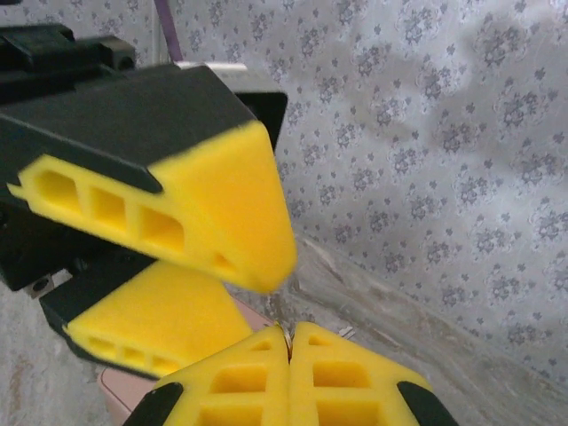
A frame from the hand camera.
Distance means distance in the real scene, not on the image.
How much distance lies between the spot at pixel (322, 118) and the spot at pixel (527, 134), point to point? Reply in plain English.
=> The 3D distance between the spot at pixel (322, 118) and the spot at pixel (527, 134) comes to 31.2 cm.
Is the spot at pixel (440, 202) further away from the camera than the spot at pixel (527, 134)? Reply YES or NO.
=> YES.
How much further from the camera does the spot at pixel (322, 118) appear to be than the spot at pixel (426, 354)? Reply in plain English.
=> The spot at pixel (322, 118) is farther from the camera than the spot at pixel (426, 354) by 9.1 cm.
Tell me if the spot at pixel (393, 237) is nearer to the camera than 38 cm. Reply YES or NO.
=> NO.
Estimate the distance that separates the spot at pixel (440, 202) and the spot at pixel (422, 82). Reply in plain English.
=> In the real scene, the spot at pixel (440, 202) and the spot at pixel (422, 82) are separated by 18.5 cm, point to point.
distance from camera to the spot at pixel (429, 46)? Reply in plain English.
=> From the lens, the spot at pixel (429, 46) is about 48.9 cm away.
